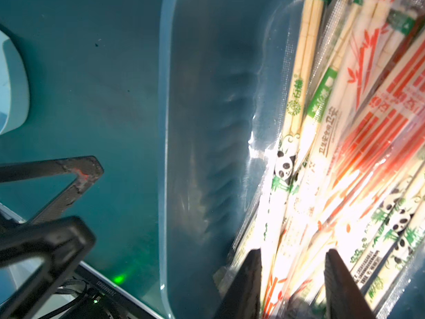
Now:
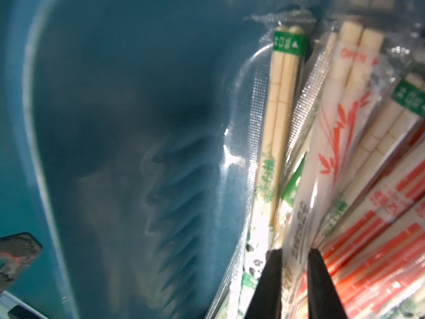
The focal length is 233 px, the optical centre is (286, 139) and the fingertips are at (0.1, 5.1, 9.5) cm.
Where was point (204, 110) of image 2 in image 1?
[248, 52]
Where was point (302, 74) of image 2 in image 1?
[325, 17]
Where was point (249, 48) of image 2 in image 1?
[286, 1]
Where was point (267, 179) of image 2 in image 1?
[297, 95]
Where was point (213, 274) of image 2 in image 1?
[244, 201]
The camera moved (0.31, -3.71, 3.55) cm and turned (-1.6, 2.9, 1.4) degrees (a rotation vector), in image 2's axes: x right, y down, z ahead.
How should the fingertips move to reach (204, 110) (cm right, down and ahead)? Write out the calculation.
Same point in image 1: (248, 52)
Lens distortion: small, but non-square pixels can throw off triangulation
Depth by eye ≈ 9.0 cm
Right of the camera = (x - centre x) · depth / focal length = (204 - 286) · 9.0 / 233 = -3.2 cm
Down from the camera = (y - centre y) · depth / focal length = (110 - 139) · 9.0 / 233 = -1.1 cm
Offset = (right, down, depth) - fingertips = (-3.2, -1.1, 9.0) - (0.1, 5.1, 9.5) = (-3.3, -6.2, -0.5) cm
Would closing now pinch that exact spot? no
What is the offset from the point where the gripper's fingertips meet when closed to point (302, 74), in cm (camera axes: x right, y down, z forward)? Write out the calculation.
Same point in image 1: (325, 17)
Lens distortion: small, but non-square pixels can throw off triangulation
Depth by eye ≈ 7.6 cm
Right of the camera = (x - centre x) · depth / focal length = (302 - 286) · 7.6 / 233 = 0.5 cm
Down from the camera = (y - centre y) · depth / focal length = (74 - 139) · 7.6 / 233 = -2.1 cm
Offset = (right, down, depth) - fingertips = (0.5, -2.1, 7.6) - (0.1, 5.1, 9.5) = (0.4, -7.2, -1.9) cm
Would closing now pinch that exact spot? no
